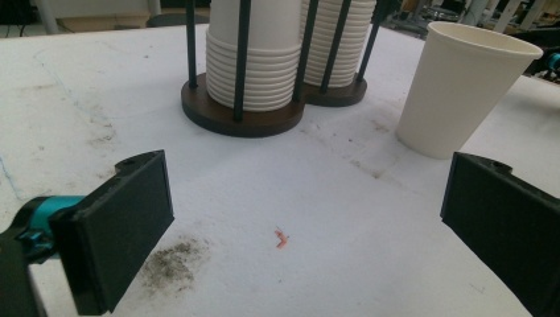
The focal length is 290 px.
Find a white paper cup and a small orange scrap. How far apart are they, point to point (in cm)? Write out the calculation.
White paper cup: pixel (474, 60), depth: about 18.6 cm
Small orange scrap: pixel (279, 233), depth: about 15.4 cm
Offset across the image: about 16.5 cm
Depth offset = 18.6 - 15.4 = 3.2 cm
Distance = sqrt(offset across the image^2 + depth offset^2) = sqrt(16.5^2 + 3.2^2) = 16.8 cm
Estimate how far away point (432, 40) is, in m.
0.203
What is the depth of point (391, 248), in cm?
15.7
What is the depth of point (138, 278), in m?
0.124
